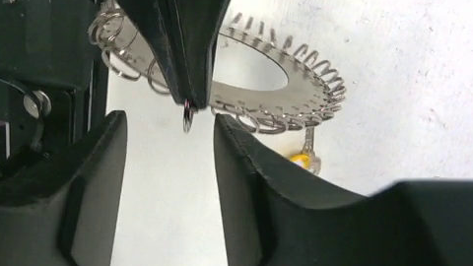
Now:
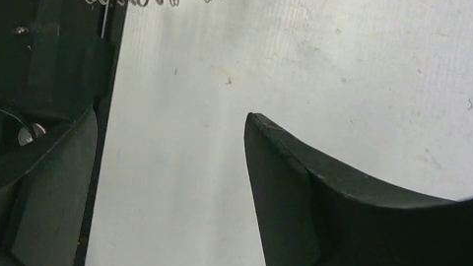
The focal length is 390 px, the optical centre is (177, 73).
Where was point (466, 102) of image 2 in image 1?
out of view
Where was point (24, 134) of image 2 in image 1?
[28, 102]
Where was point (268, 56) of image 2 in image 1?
[266, 17]
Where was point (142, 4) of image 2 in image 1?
out of view
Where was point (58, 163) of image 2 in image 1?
on the gripper
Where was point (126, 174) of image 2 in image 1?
[129, 135]
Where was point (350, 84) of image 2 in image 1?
[353, 44]
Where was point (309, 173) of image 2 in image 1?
on the gripper
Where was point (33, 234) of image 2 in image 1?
on the gripper
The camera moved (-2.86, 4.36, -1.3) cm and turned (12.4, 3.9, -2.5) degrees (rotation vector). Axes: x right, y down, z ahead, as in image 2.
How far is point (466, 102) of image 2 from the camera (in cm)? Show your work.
In image 1: out of view, so can't triangulate
Depth ≈ 33.3 cm
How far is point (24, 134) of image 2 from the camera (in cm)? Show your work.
In image 1: (28, 102)
Lens distortion: small
With the camera's turn undone = (28, 102) rotated by (-12.4, -3.9, 2.5) degrees = (-13, 184)
Shift in y = 184 − 134 = 50 px
Pixels from centre = 184 − 73 = 111 px
Depth = (focal length × move down − pixels from centre × move ahead) / shift = (390 × 4.36 − 111 × (-1.3)) / 50 = (1700.4 − (-144.3)) / 50 = 1844.7 / 50 = 36.9 cm
